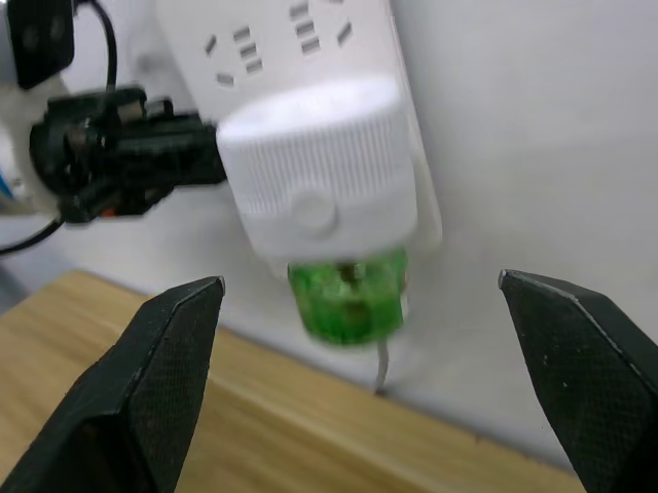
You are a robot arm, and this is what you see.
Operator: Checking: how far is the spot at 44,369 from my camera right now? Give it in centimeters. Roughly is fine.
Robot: 44
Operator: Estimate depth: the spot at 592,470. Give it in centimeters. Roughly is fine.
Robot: 7
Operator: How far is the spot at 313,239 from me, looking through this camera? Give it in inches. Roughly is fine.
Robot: 5
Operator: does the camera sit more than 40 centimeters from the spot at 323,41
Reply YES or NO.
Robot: NO
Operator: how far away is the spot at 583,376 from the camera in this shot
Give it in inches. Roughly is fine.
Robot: 3
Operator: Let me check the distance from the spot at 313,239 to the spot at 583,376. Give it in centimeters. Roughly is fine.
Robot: 8
